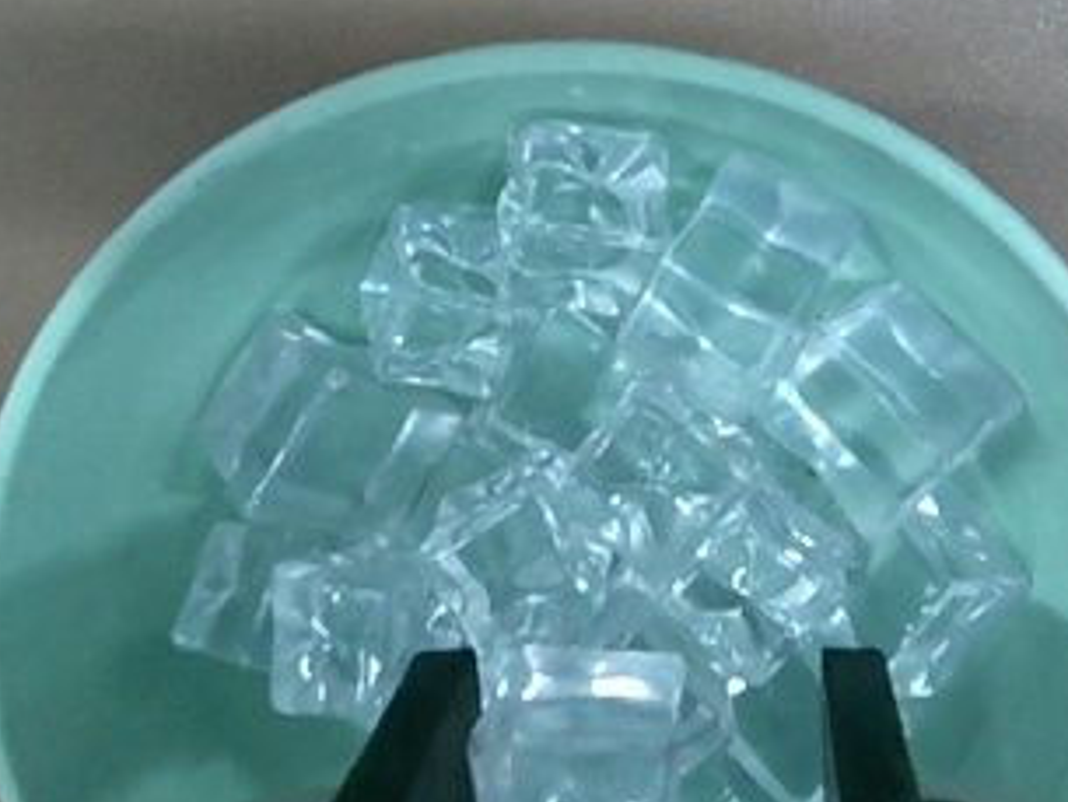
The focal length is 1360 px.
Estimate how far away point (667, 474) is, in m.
0.170
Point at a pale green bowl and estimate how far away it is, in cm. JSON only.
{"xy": [124, 747], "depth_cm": 16.3}
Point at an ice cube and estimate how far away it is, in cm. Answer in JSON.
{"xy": [716, 327], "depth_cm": 16.5}
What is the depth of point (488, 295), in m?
0.166
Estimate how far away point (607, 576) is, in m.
0.170
